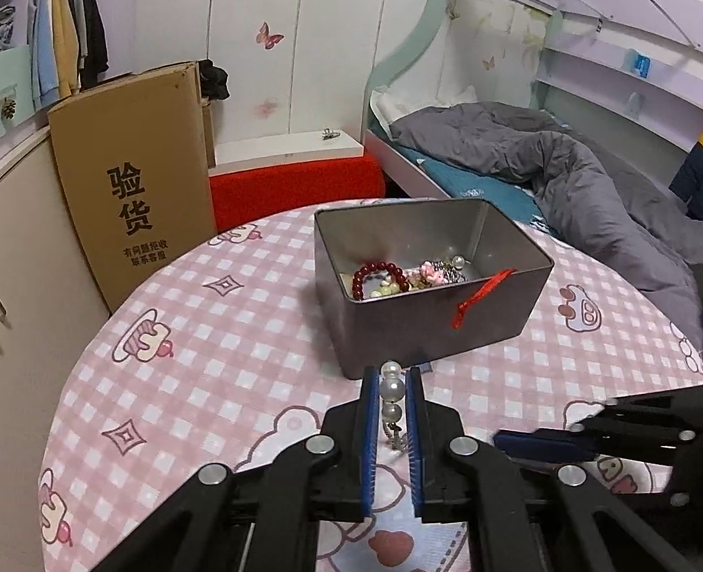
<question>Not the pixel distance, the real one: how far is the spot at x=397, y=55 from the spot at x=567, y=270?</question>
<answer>1.602 m</answer>
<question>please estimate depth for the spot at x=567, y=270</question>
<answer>0.311 m</answer>
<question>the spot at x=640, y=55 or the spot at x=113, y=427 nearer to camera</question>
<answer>The spot at x=113, y=427</answer>
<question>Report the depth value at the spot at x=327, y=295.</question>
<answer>0.225 m</answer>
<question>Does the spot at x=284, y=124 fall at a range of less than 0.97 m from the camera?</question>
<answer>No</answer>
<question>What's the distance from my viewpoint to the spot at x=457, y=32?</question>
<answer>1.436 m</answer>
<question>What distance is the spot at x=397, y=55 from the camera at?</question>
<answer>1.454 m</answer>
